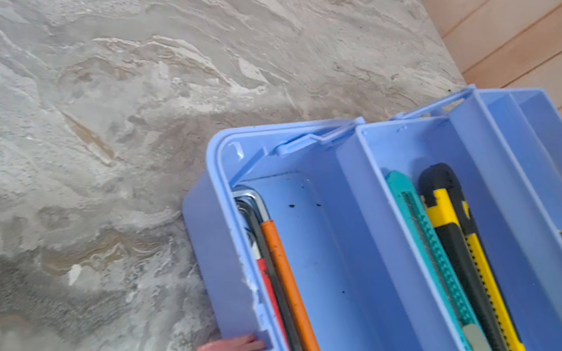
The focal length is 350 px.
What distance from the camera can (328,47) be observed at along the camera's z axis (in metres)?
0.468

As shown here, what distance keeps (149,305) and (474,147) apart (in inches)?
9.71

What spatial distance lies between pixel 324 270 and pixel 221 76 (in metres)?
0.193

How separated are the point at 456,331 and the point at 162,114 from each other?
249 millimetres

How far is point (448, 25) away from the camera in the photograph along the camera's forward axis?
0.731 metres

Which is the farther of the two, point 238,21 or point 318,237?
point 238,21

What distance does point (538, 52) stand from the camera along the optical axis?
0.650 m

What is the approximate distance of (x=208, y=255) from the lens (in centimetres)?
22.5

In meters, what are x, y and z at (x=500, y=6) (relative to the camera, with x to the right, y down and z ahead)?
(0.329, -0.244, 0.677)

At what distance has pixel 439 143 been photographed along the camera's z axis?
31.7 cm

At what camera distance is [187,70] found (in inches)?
12.55

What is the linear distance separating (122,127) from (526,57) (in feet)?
2.108

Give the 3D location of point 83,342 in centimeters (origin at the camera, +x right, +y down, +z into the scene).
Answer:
(-11.7, 9.3, 17.9)

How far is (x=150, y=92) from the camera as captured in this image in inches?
11.15

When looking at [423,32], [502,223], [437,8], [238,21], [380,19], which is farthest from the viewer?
[437,8]

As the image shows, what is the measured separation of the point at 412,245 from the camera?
0.742 ft

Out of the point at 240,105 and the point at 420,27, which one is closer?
the point at 240,105

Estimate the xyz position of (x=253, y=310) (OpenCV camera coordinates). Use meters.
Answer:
(-0.015, 0.067, 0.179)

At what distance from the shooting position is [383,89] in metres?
0.499

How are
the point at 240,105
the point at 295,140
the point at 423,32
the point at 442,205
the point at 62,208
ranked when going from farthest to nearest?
the point at 423,32
the point at 240,105
the point at 442,205
the point at 295,140
the point at 62,208

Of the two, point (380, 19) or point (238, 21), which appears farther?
point (380, 19)

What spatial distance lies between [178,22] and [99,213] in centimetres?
20.4

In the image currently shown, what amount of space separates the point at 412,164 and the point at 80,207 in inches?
9.89
